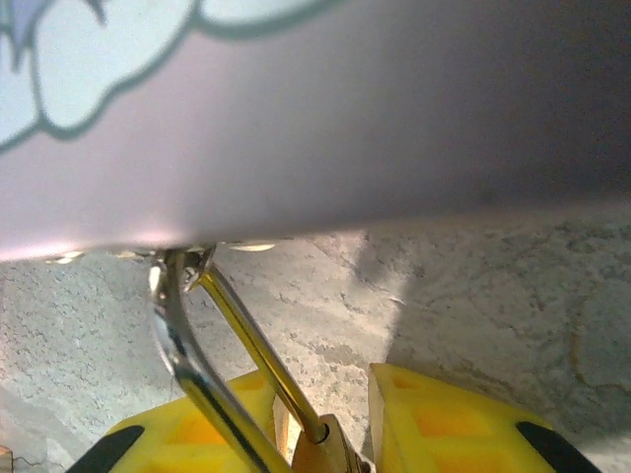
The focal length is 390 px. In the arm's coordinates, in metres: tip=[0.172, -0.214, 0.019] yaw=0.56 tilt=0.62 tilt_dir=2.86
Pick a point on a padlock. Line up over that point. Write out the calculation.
Padlock: pixel (320, 448)
Spot straight below the gripper: (338, 372)
Gap right in the picture ≈ 0.004 m
Gap up in the picture ≈ -0.009 m
Picture right, in the arm's axes = (cos(yaw), sin(yaw)) = (cos(0.56), sin(0.56)) = (0.847, 0.531)
Picture up, in the arm's axes = (-sin(yaw), cos(yaw)) = (-0.531, 0.847)
Move = gap right × picture right + gap up × picture up = 0.004 × (0.847, 0.531) + (-0.009) × (-0.531, 0.847) = (0.008, -0.005) m
New position = tip + move = (0.172, -0.214) + (0.008, -0.005) = (0.180, -0.219) m
Length of the move = √(0.008² + (-0.005)²) = 0.009 m
Lined up before moving (within 0.02 m)? 0.009 < 0.02, so yes
